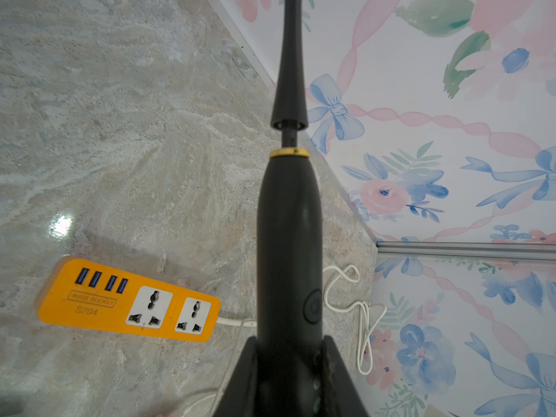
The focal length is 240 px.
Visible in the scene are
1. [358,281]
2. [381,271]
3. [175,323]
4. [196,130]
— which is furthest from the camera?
[381,271]

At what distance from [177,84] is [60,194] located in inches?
6.82

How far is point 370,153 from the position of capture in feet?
1.68

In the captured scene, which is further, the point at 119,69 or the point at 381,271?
the point at 381,271

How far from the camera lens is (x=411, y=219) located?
641 mm

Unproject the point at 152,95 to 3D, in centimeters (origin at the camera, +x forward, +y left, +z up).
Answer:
(28.6, 14.5, 12.3)

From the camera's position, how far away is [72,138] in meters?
0.23

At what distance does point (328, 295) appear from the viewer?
0.53 m

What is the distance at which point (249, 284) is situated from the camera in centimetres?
37.1

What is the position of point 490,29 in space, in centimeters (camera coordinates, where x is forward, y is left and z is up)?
(29.1, -27.3, 21.4)

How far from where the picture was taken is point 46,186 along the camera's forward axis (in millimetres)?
218

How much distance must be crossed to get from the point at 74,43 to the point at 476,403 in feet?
2.85

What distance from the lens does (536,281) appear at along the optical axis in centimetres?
52.4

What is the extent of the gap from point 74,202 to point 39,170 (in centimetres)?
3.4

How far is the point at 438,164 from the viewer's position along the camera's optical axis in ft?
1.55

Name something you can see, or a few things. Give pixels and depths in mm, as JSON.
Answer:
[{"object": "black toothbrush", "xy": [288, 224], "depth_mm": 76}]

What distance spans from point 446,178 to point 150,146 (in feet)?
1.82

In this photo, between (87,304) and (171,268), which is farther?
(171,268)
